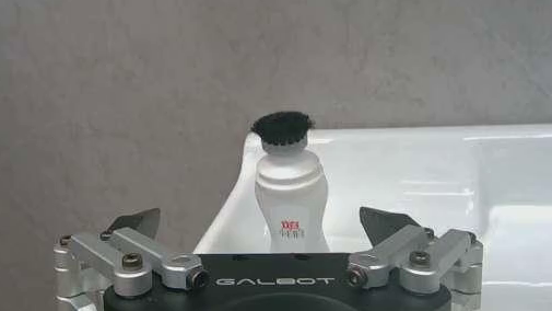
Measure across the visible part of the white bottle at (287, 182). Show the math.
Actual span ≈ 4.0 cm
Edge pixels: (256, 184), (326, 180)
Apparent span = sqrt((326 - 256)^2 + (184 - 180)^2) = 70 px
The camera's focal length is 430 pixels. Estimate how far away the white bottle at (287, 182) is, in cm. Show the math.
Distance = focal length * actual span / apparent span = 430 * 4.0 / 70 = 24.6 cm
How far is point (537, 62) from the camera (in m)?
0.36
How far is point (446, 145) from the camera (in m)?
0.38
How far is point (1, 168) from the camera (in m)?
0.60
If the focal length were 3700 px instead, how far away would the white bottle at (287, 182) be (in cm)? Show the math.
Distance = focal length * actual span / apparent span = 3700 * 4.0 / 70 = 211.4 cm
